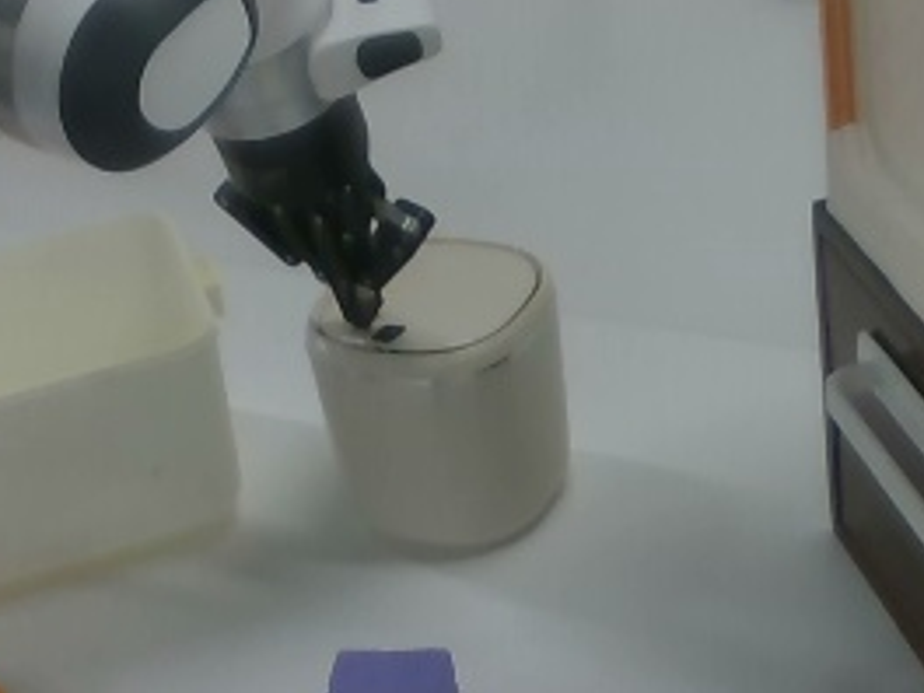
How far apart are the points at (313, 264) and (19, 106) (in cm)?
27.3
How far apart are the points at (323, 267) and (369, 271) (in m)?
0.033
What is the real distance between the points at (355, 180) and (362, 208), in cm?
1.7
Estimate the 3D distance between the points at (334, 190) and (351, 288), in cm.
10.1
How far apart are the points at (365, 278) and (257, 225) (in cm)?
6.6
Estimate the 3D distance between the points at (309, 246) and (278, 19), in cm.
18.0
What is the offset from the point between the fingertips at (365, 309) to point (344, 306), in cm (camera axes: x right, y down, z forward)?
-1.0, -0.1, -1.7
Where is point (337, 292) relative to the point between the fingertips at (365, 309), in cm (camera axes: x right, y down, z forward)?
-1.3, -0.8, -2.7
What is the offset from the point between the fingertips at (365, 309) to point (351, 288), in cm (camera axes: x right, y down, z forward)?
-0.5, -1.0, -3.2
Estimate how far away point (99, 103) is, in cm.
87.0
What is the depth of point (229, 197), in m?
1.119
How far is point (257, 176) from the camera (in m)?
1.036
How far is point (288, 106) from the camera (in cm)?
99.1
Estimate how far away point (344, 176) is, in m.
1.048
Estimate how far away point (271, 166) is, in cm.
102.8
